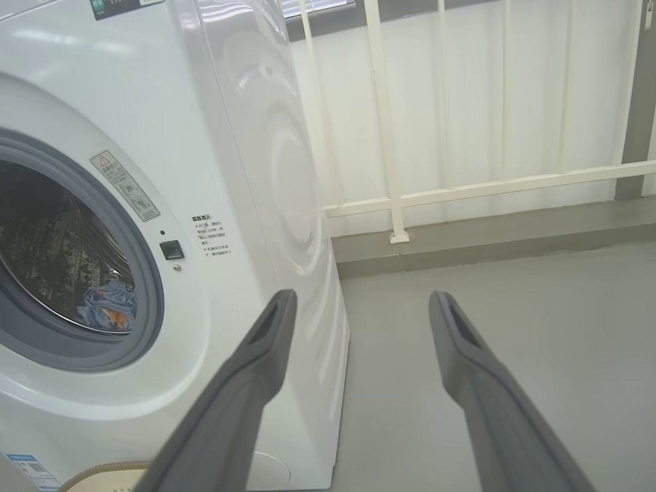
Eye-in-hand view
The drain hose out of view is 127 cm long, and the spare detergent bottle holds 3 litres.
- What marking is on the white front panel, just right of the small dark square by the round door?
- Small lines of dark printed text
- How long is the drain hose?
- The drain hose is 127 cm long.
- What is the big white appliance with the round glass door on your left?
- A front-loading washing machine
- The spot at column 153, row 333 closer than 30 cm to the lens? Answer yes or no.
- no
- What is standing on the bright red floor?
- The floor is grey, not red; a washing machine stands on it
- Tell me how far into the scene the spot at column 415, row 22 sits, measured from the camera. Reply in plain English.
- Around 117.3 cm.
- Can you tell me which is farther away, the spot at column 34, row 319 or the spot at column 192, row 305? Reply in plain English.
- It would be the spot at column 34, row 319.
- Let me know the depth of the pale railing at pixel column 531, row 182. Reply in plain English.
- That's 121.5 cm.
